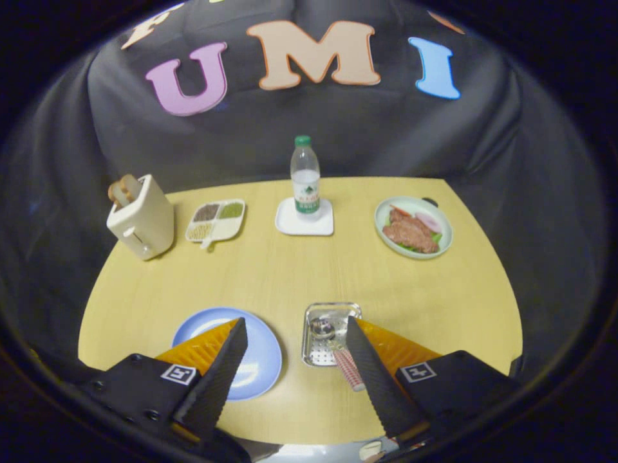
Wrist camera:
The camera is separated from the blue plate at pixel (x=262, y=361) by 0.273 metres.
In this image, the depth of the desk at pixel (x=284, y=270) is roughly 0.417 metres.
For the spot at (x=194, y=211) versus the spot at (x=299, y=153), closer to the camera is the spot at (x=299, y=153).
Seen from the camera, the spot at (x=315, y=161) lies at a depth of 0.401 metres.
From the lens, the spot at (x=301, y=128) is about 0.570 metres away.
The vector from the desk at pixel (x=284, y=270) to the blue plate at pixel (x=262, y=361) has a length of 0.209 metres.
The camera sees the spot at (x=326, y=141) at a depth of 0.604 metres.
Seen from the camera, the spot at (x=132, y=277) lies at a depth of 0.407 metres.
